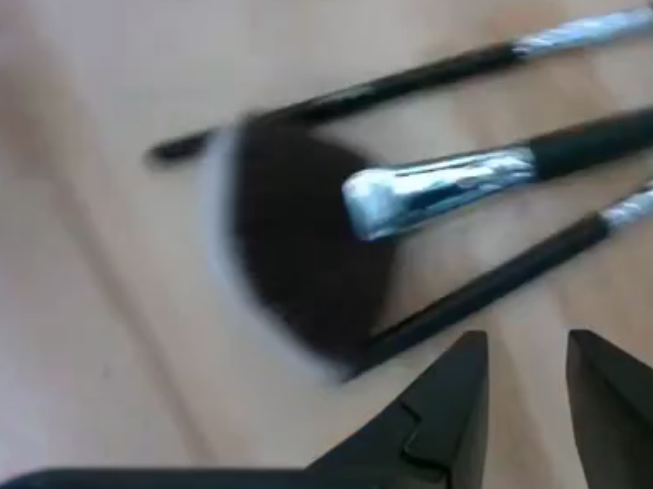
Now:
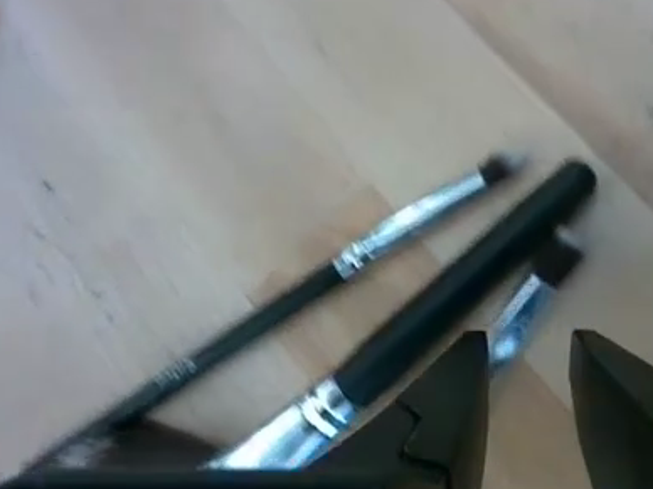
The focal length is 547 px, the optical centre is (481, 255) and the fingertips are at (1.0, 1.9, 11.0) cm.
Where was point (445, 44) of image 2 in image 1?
out of view
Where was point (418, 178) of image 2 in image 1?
[596, 2]
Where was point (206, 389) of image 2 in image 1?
[369, 120]
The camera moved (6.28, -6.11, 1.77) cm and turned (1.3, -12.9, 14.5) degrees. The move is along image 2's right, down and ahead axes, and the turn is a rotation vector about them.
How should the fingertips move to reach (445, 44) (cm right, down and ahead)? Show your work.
Same point in image 1: out of view, so can't triangulate
Estimated depth ~ 13.2 cm
Right of the camera = (x - centre x) * depth / focal length = (445 - 481) * 13.2 / 547 = -0.9 cm
Down from the camera = (y - centre y) * depth / focal length = (44 - 255) * 13.2 / 547 = -5.1 cm
From the fingertips = (right, down, depth) - fingertips = (-0.9, -5.1, 13.2) - (1.0, 1.9, 11.0) = (-1.9, -7.0, 2.2) cm
Would the fingertips close on that exact spot? no
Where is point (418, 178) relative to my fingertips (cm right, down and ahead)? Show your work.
Same point in image 1: (596, 2)
Lens distortion: small
Corrected for the turn = (596, 2) rotated by (-1.3, 12.9, -14.5) degrees = (658, -36)
Shift in x = 658 - 418 = 240 px
Pixels from centre = 658 - 481 = 177 px
Depth = (focal length * move right - pixels from centre * move ahead) / shift = (547 * 6.28 - 177 * 1.77) / 240 = (3435.16 - 313.29) / 240 = 3121.87 / 240 = 13.0 cm
Right of the camera = (x - centre x) * depth / focal length = (418 - 481) * 13.0 / 547 = -1.5 cm
Down from the camera = (y - centre y) * depth / focal length = (178 - 255) * 13.0 / 547 = -1.8 cm
From the fingertips = (right, down, depth) - fingertips = (-1.5, -1.8, 13.0) - (1.0, 1.9, 11.0) = (-2.5, -3.7, 2.0) cm
Would the fingertips close on that exact spot? no
